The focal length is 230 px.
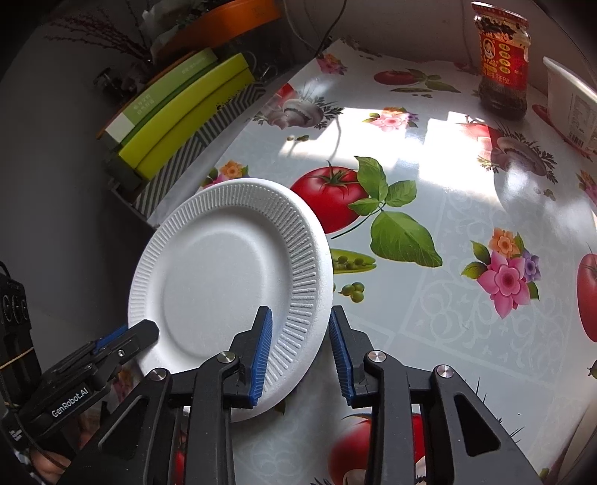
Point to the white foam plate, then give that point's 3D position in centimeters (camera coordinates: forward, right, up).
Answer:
(231, 275), at (15.6, -4.7, -1.5)

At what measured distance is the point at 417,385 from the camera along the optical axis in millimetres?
65

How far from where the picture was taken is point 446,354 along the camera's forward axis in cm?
9.3

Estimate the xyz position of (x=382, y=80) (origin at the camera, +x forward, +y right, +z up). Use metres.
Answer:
(0.242, 0.121, 0.248)

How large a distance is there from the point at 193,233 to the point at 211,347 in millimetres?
98

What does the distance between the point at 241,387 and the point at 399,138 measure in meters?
0.21

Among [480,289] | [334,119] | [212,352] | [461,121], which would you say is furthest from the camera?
[334,119]

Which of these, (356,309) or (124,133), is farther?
(124,133)

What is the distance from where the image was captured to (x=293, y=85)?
23.9cm

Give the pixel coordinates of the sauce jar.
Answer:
(501, 59)

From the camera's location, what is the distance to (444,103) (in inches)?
7.06

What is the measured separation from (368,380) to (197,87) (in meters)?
0.41

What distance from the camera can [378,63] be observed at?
0.894 ft

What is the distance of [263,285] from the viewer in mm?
143

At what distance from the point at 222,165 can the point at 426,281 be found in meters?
0.21

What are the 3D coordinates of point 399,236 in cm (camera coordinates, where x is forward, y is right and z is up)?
(13.6, 6.4, 1.1)

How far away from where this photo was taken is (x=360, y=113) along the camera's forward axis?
0.21 m

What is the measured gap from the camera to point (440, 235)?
0.407 feet

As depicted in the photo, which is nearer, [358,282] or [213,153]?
[358,282]
